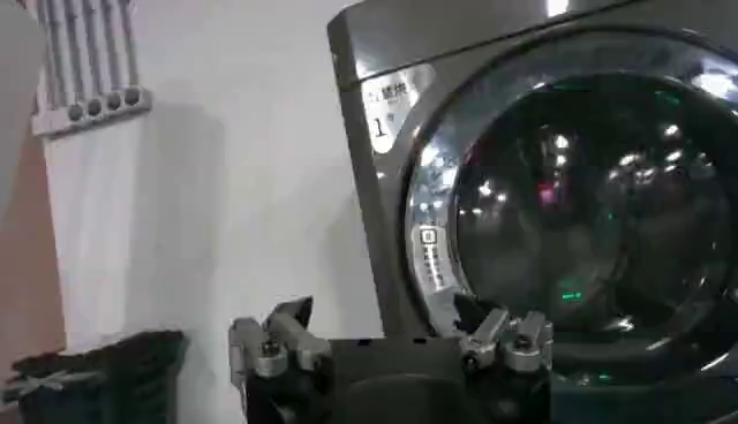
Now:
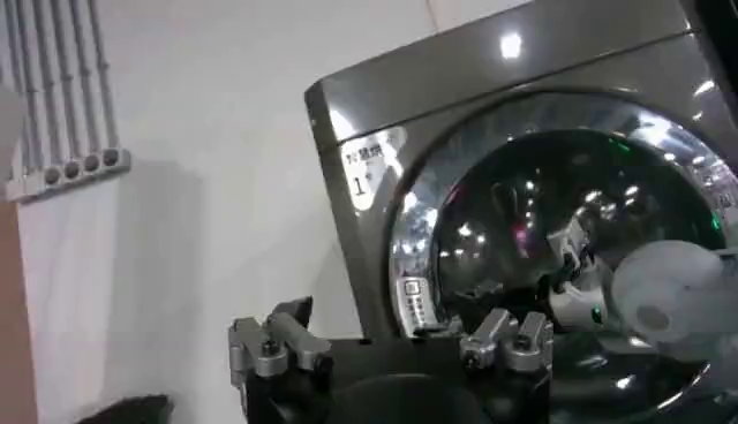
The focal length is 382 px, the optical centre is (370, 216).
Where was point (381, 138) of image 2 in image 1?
[406, 77]
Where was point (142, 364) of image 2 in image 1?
[160, 302]
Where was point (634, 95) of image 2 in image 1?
[700, 36]
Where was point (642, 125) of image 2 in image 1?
[707, 71]
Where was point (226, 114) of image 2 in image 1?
[248, 57]
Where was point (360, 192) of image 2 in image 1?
[380, 134]
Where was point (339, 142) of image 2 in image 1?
[361, 79]
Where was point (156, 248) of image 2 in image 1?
[175, 190]
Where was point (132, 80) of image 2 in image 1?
[153, 16]
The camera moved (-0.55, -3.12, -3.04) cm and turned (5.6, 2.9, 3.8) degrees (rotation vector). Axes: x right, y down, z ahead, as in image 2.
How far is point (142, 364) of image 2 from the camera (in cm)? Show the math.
Same point in image 1: (160, 302)
Lens distortion: small
Without the rotation = (160, 302) rotated by (-5.6, -2.9, -3.8) degrees = (135, 361)
Parallax in x = 135 − 142 = -7 px, too small to triangulate
Depth by eye ≈ 157.2 cm
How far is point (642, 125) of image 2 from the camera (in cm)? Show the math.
Same point in image 1: (707, 71)
Lens distortion: small
Without the rotation = (707, 71) rotated by (-5.6, -2.9, -3.8) degrees = (656, 98)
Parallax in y = 98 − 125 = -27 px
Pixels from centre = 98 − 216 = -118 px
Depth = (focal length × move down − pixels from centre × move ahead) / parallax = (382 × (-3.12) − (-118) × (-3.04)) / (-27) = (-1191.84 − 358.72) / (-27) = -1550.56 / (-27) = 57.4 cm
